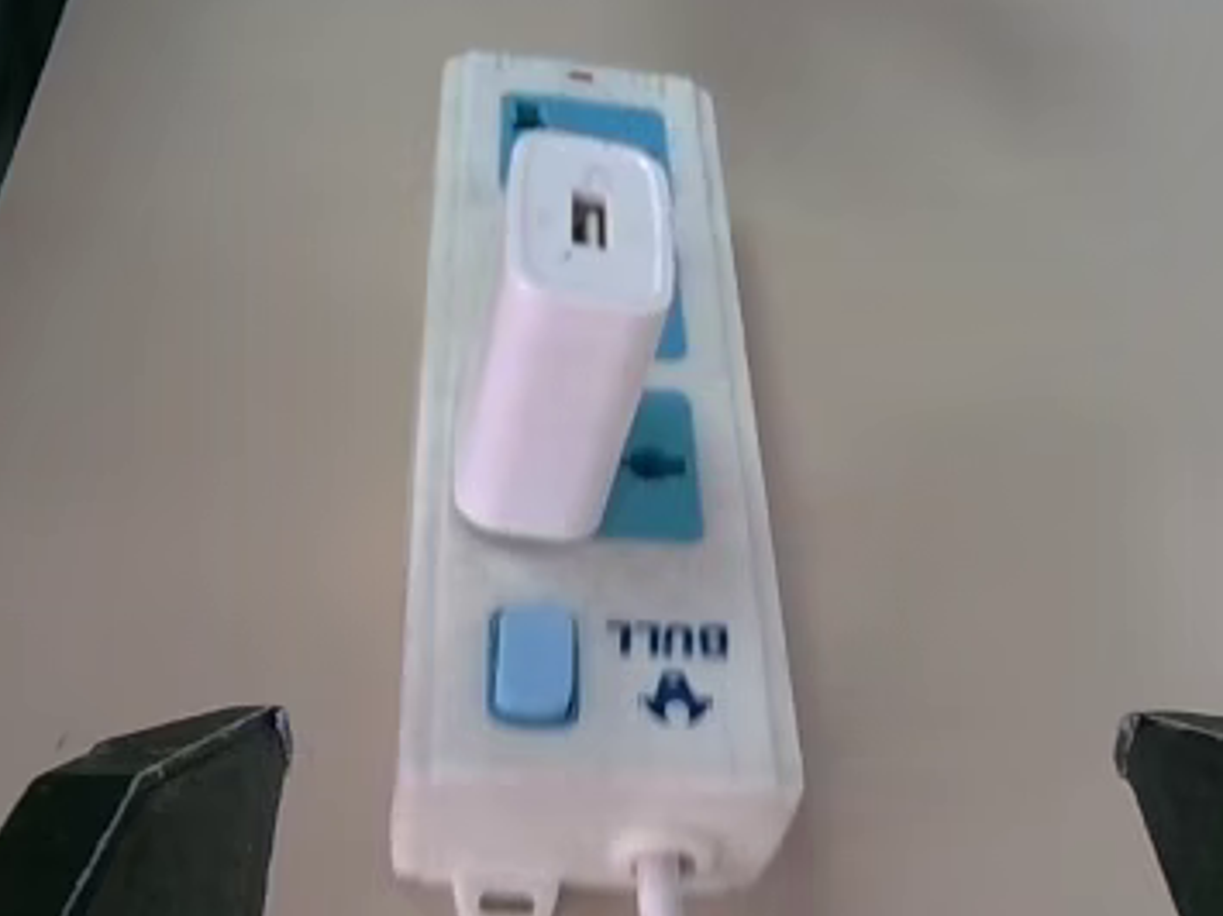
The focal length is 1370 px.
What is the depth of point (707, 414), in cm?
22.0
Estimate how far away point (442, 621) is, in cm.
18.7
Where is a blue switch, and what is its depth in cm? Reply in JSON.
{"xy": [532, 635], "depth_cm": 18.5}
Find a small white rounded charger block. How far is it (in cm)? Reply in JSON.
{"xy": [587, 290], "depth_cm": 16.9}
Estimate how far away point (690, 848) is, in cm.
18.7
